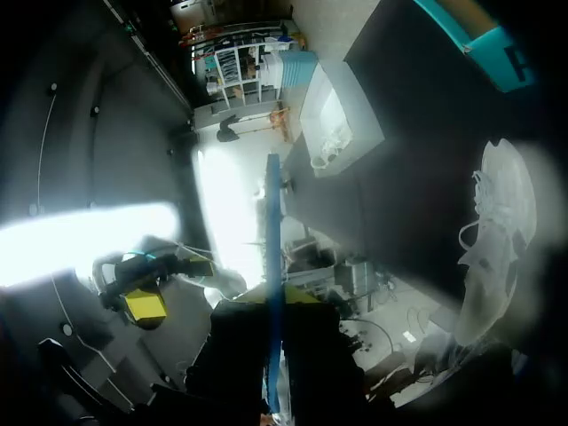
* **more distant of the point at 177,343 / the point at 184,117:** The point at 184,117
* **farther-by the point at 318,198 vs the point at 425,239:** 0.8 m
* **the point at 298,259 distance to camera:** 4.0 m
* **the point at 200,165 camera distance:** 4.5 m
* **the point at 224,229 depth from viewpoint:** 4.5 m
